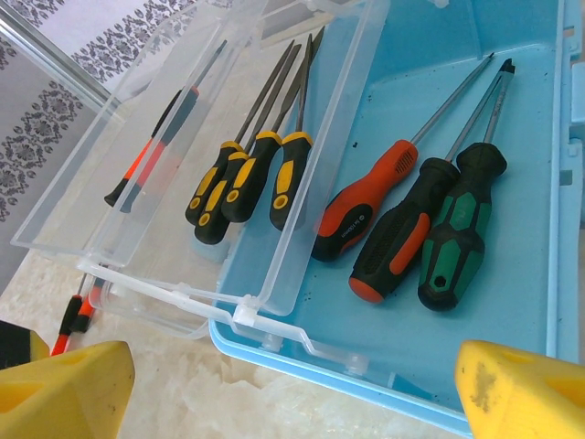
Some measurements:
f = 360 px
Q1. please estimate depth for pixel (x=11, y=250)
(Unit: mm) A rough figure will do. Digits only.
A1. 623

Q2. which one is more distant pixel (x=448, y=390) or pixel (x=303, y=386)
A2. pixel (x=303, y=386)

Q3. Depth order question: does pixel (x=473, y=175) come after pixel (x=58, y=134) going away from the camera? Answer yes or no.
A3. no

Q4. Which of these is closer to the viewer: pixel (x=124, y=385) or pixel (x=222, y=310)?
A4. pixel (x=124, y=385)

